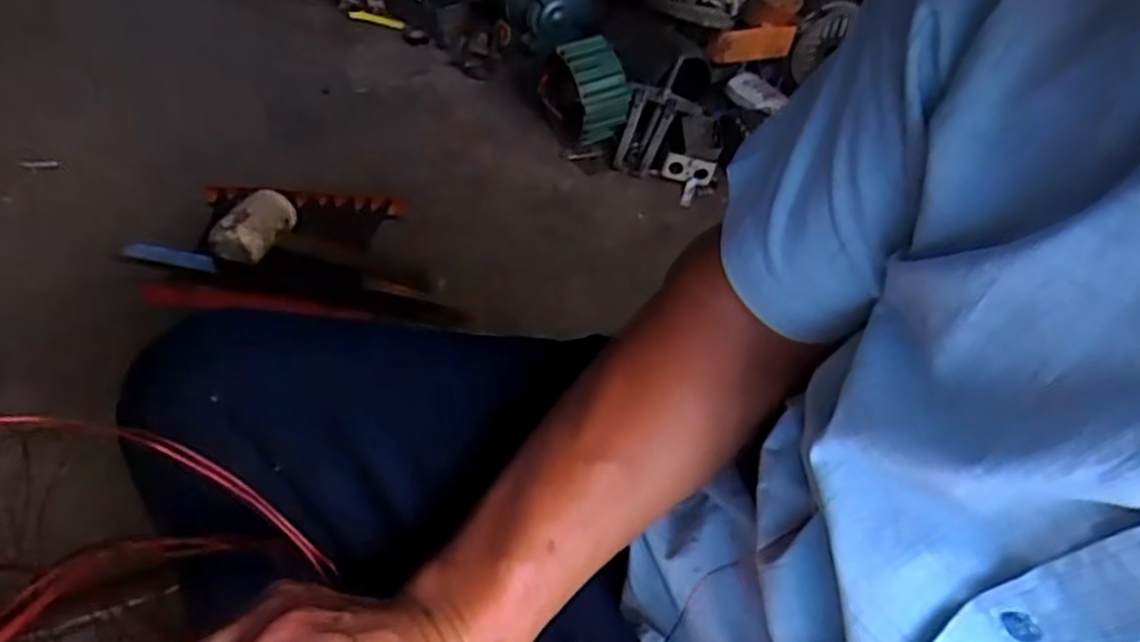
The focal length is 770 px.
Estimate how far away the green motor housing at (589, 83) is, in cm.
138.1
